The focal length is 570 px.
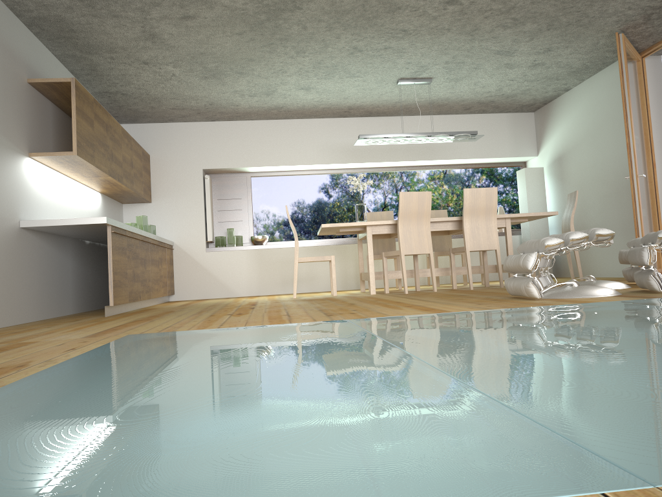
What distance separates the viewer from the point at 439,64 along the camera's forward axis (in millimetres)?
6265

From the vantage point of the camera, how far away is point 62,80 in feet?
15.7

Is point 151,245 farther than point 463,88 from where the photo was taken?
No

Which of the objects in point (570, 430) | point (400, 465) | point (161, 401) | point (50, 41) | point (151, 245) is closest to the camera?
point (400, 465)

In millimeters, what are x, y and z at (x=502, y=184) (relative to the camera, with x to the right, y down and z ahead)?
(2644, -726, 8826)

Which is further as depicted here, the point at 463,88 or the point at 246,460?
the point at 463,88

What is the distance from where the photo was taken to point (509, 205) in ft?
28.9

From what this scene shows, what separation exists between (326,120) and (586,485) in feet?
25.5

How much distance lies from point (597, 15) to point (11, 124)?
16.7 feet

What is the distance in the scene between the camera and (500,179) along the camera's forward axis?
29.0 feet

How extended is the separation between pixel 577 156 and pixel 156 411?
24.0 feet

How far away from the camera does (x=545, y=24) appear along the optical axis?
17.6ft

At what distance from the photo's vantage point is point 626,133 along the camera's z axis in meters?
5.55

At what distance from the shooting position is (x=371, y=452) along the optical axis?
78 centimetres

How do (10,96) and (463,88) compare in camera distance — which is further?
(463,88)

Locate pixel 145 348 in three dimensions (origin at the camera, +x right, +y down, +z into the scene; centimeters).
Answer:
(-71, 45, 221)

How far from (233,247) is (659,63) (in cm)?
563

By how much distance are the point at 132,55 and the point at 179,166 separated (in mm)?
2486

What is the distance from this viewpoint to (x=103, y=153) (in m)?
5.54

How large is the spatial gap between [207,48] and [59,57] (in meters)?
1.41

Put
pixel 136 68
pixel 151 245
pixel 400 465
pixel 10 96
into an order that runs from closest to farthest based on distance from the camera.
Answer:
pixel 400 465, pixel 10 96, pixel 136 68, pixel 151 245

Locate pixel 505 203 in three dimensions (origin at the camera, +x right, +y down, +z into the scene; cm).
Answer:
(269, -43, 881)

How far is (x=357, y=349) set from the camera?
5.96 ft
